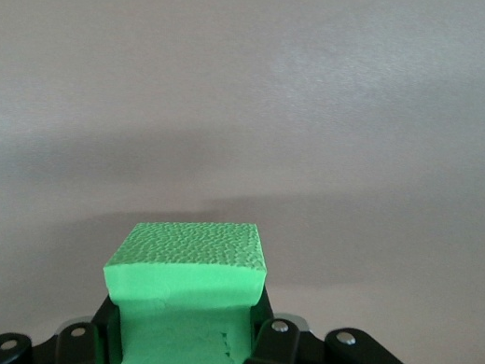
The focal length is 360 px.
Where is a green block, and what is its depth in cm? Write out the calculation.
Pixel: (185, 283)
Endpoints: (117, 304), (253, 304)
Apparent span = 253 - 117 = 136 px
True span ~ 5.0 cm
Depth = focal length * true span / apparent span = 360 * 5.0 / 136 = 13.2 cm
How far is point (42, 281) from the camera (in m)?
0.246
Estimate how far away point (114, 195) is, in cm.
23.8
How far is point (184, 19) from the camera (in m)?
0.223
